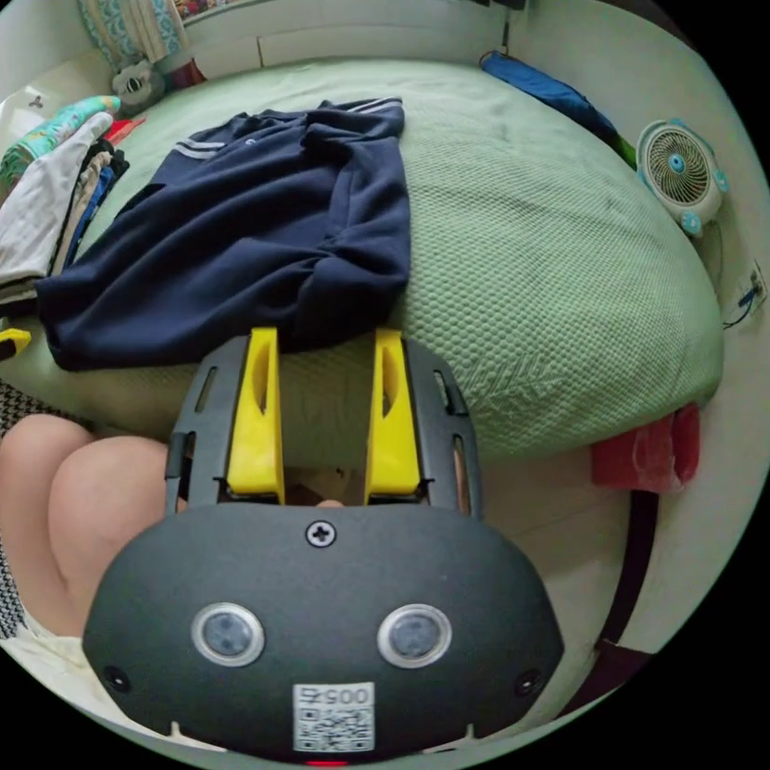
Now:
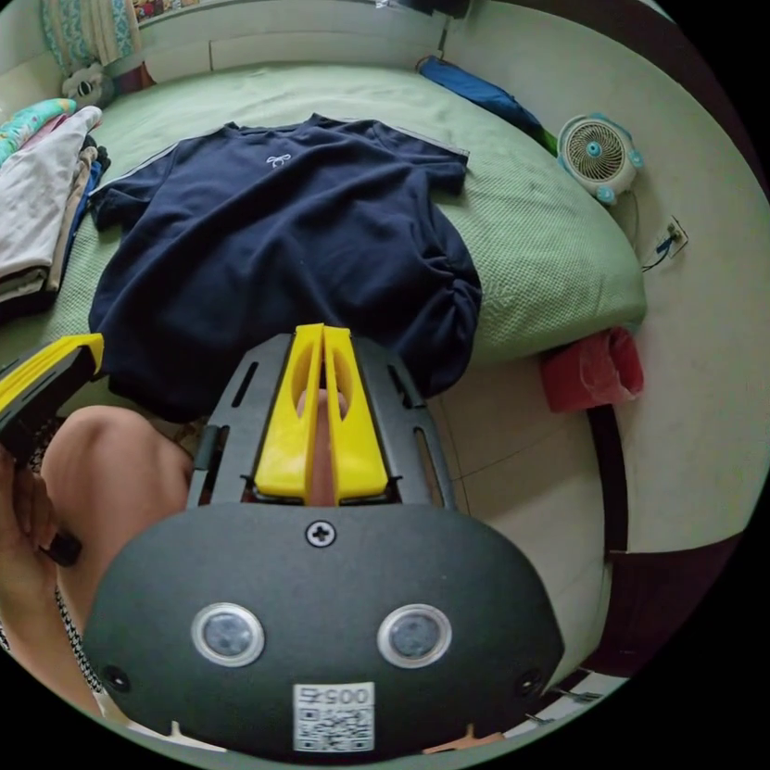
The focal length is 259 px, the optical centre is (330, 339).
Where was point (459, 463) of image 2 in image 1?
hidden
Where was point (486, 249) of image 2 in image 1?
[533, 295]
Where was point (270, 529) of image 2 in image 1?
on the gripper
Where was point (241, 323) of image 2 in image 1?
[162, 372]
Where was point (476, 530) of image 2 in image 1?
on the gripper
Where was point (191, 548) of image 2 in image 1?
on the gripper
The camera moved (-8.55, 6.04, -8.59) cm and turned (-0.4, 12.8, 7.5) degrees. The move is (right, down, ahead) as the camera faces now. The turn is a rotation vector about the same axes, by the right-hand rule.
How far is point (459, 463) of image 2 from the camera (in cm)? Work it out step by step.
Match in image 1: hidden, so can't triangulate
Depth by eye ≈ 60.9 cm
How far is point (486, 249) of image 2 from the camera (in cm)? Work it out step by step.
Match in image 1: (533, 295)
Lens distortion: too large to triangulate
Depth by eye ≈ 28.8 cm
